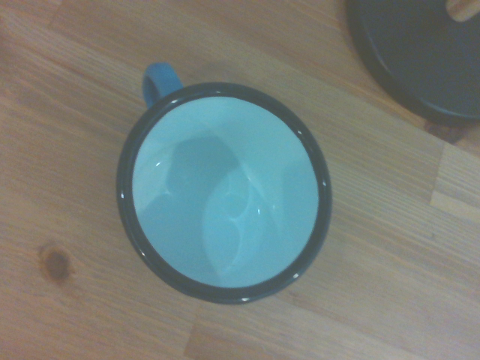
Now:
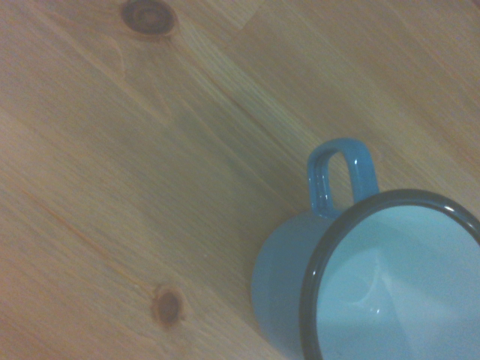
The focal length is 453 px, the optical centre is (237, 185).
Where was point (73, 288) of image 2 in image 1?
out of view
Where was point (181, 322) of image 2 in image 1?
[72, 275]
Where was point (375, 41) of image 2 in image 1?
out of view
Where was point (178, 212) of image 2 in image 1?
[43, 180]
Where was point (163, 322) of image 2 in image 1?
[54, 279]
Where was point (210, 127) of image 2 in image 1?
[53, 97]
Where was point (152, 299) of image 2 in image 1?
[39, 262]
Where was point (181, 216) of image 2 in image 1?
[47, 182]
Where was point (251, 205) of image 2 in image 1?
[113, 157]
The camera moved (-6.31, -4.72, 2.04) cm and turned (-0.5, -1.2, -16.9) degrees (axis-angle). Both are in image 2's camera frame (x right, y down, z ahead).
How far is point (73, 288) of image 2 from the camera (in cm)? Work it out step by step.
Match in image 1: out of view, so can't triangulate
Depth by eye: about 20.7 cm
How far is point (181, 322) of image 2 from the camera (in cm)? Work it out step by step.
Match in image 1: (72, 275)
Lens distortion: small
With the camera's turn undone = (72, 275) rotated by (0.5, 1.2, 16.9) degrees = (65, 220)
Shift in x = 65 - 181 = -116 px
Pixels from centre = 65 - 237 = -172 px
Depth = (focal length * move right - pixels from centre * move ahead) / shift = (453 * (-6.31) - (-172) * 2.04) / (-116) = (-2858.43 - (-350.88)) / (-116) = -2507.55 / (-116) = 21.6 cm
